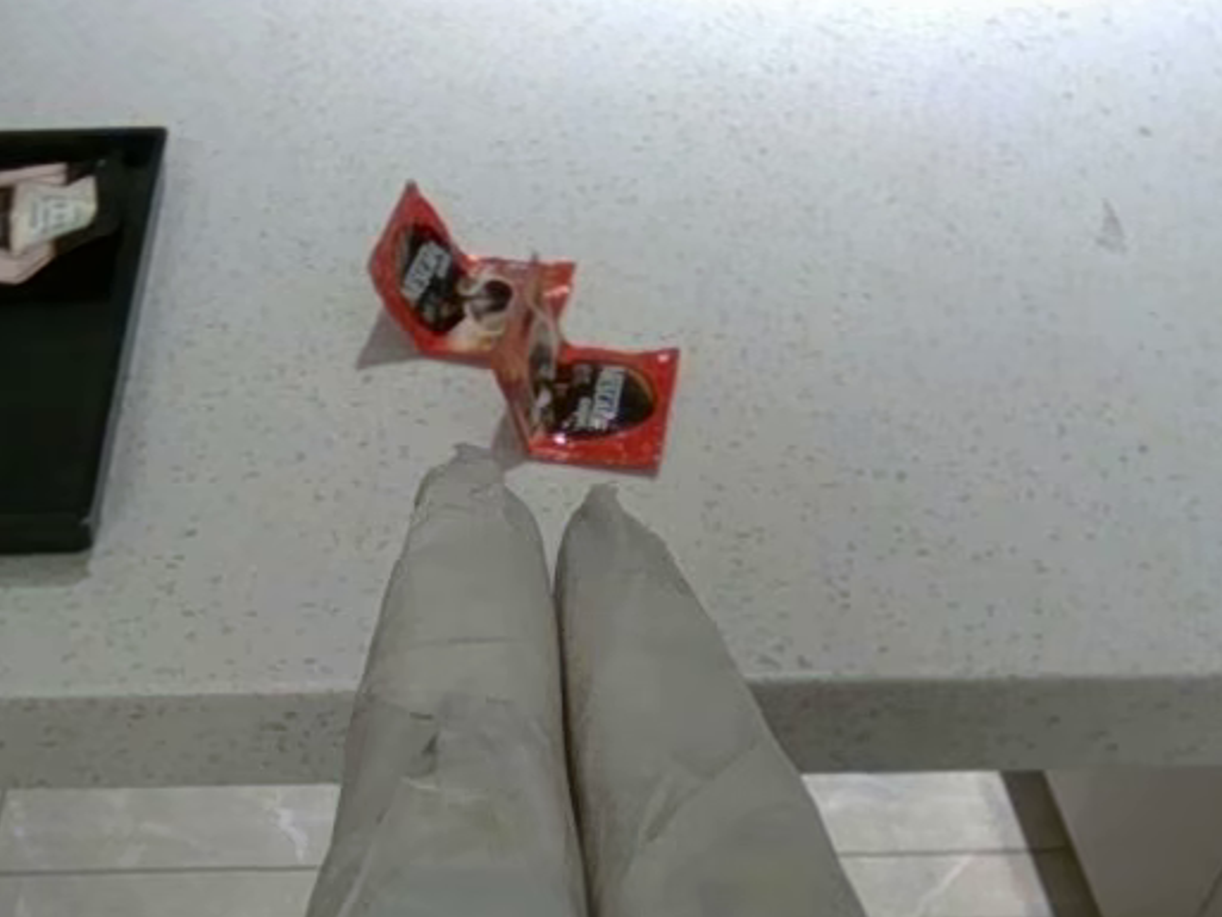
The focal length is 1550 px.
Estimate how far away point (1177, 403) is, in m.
0.49
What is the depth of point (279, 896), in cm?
146.1
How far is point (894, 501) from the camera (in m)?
0.45
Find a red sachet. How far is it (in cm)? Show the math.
Location: (584, 389)
Edges: (495, 374), (669, 403)
Apparent span = √((669 − 495)² + (403 − 374)²) = 176 px
True span ≈ 5.5 cm
Distance = focal length × true span ÷ apparent span = 1550 × 5.5 ÷ 176 = 48.4 cm
